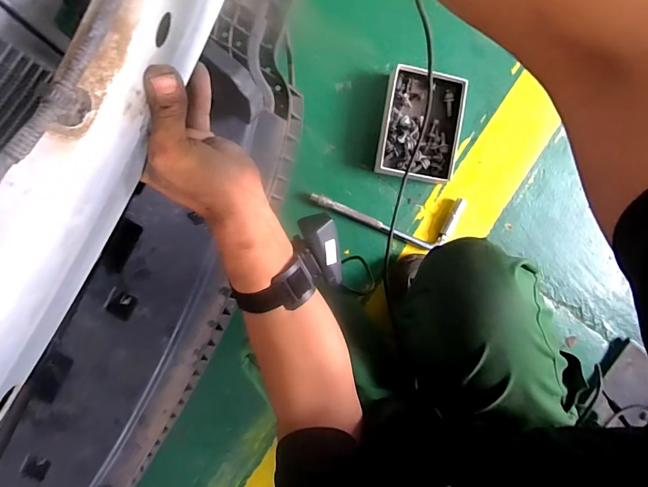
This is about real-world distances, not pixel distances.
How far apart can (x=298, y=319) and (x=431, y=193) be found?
0.52m

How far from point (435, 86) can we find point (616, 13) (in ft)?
2.10

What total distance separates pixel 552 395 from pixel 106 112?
19.13 inches

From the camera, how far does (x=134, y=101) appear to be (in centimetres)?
23.2

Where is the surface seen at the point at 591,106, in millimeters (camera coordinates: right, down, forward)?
(122, -62, 179)

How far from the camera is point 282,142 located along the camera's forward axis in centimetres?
50.0

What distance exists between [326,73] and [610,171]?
644mm

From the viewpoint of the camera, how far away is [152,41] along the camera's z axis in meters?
0.22

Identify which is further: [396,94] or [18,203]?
[396,94]

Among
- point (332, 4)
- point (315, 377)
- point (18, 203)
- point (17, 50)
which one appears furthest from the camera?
point (332, 4)

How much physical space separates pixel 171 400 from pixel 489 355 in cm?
42.0

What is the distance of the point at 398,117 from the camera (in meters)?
0.74

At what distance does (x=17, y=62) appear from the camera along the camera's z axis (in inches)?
9.62

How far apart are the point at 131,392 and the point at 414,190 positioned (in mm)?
581

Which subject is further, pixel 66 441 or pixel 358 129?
pixel 358 129

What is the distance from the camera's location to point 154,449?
566 mm

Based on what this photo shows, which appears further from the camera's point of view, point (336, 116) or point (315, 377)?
point (336, 116)

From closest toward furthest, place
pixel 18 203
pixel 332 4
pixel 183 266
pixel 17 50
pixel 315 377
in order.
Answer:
pixel 18 203 < pixel 17 50 < pixel 315 377 < pixel 183 266 < pixel 332 4

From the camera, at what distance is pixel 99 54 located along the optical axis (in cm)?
20.0

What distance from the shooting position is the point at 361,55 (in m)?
0.76

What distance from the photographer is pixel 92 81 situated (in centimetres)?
20.2

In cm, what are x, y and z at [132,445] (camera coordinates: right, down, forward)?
(-26.4, 27.7, 54.1)

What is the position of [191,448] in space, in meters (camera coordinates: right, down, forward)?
(-0.242, 0.372, 0.716)
